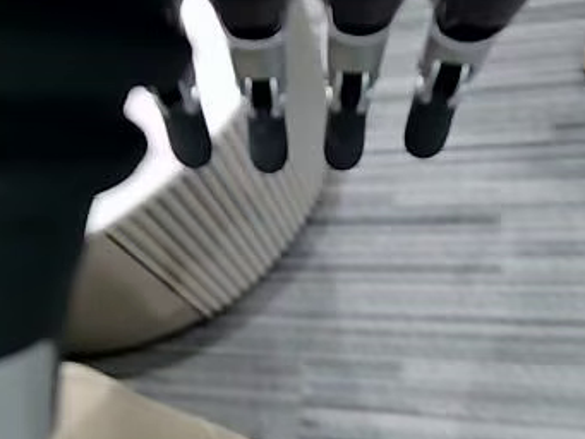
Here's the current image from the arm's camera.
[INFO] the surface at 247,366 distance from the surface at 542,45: 561mm
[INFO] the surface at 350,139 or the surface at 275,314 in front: the surface at 350,139
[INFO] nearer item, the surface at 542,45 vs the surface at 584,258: the surface at 584,258
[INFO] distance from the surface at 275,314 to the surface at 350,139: 465mm
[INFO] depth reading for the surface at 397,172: 685mm
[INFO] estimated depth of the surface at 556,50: 712mm
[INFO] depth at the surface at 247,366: 611mm
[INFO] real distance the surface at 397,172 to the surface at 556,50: 266mm
